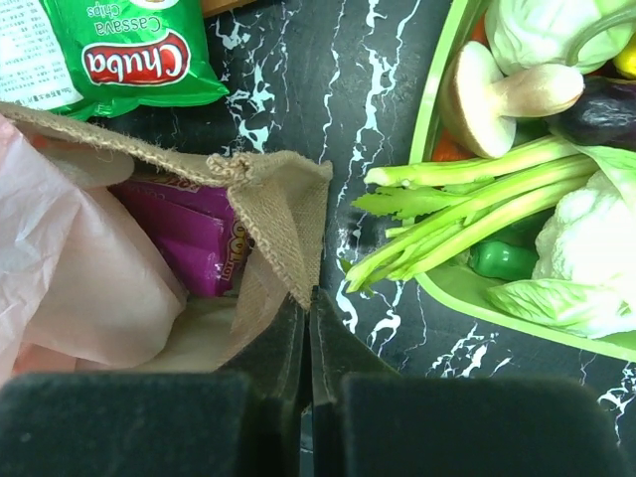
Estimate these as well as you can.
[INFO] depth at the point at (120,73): 28.5 cm
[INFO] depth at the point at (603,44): 24.8 cm
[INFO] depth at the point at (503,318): 30.7 cm
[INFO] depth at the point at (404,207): 29.6 cm
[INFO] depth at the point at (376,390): 3.3 cm
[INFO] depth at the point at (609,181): 26.9 cm
